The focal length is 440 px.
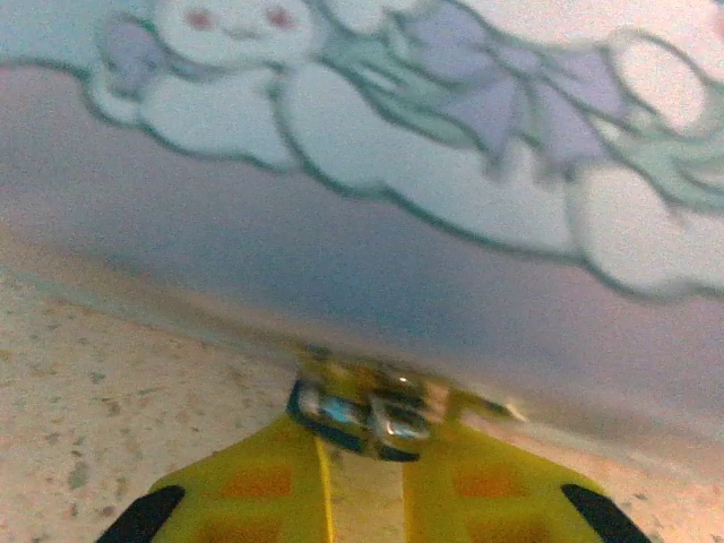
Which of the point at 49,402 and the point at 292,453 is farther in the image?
the point at 49,402

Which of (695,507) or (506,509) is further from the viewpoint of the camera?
(695,507)

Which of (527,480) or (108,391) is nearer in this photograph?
(527,480)

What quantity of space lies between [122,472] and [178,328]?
1.26 inches

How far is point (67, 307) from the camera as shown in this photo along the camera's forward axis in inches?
4.05

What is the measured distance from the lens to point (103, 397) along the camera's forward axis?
0.320ft

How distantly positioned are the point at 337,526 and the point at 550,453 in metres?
0.05

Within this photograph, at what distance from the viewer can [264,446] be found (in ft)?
0.25

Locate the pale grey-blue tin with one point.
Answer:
(373, 158)

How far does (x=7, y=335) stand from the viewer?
0.10 m

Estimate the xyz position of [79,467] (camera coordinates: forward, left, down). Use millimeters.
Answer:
(93, 60, 41)

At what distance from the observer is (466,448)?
0.07m

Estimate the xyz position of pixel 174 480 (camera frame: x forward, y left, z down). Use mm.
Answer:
(66, 28, 31)

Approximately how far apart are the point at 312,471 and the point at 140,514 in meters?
0.02

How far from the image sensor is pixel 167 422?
0.10 metres

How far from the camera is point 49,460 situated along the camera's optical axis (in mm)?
93

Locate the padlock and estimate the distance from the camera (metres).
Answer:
(364,410), 0.071 metres

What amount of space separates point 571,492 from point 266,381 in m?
0.07

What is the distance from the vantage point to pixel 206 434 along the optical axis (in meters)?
0.10
